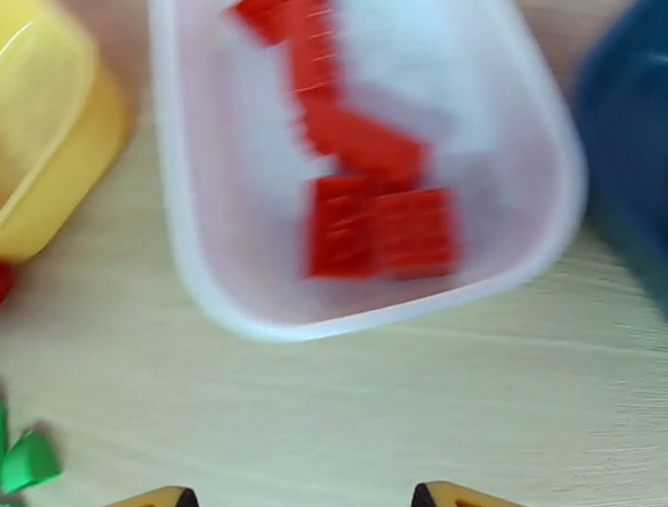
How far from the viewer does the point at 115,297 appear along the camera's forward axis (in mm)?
270

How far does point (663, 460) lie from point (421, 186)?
7.84 inches

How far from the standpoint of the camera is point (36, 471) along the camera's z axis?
234 mm

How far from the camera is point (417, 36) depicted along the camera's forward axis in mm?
260

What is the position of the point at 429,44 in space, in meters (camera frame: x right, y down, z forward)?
(0.056, -0.119, 0.258)

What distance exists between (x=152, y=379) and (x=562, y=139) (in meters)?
0.238

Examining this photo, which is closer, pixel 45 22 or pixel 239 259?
pixel 239 259

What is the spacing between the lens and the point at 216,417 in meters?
0.244

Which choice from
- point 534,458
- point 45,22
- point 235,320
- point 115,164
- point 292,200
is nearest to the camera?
point 235,320

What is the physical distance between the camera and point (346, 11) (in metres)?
0.272

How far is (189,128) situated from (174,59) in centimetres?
3.8

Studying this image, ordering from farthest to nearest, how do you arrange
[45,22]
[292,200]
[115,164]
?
[45,22], [115,164], [292,200]

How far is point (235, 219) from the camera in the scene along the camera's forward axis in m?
0.238

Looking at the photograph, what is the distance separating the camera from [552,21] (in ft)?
0.815

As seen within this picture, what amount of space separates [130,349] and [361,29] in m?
0.231

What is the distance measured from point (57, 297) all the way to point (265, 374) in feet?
0.501

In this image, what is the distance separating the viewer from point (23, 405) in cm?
27.1

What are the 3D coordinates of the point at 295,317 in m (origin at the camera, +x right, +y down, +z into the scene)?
(-0.016, 0.027, 0.205)

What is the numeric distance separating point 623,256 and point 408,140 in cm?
11.7

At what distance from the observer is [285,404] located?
0.781 feet

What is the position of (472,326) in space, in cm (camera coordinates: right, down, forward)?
(6.7, 3.5, 22.8)

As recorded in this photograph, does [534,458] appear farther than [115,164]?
No

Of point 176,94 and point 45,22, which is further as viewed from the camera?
point 45,22
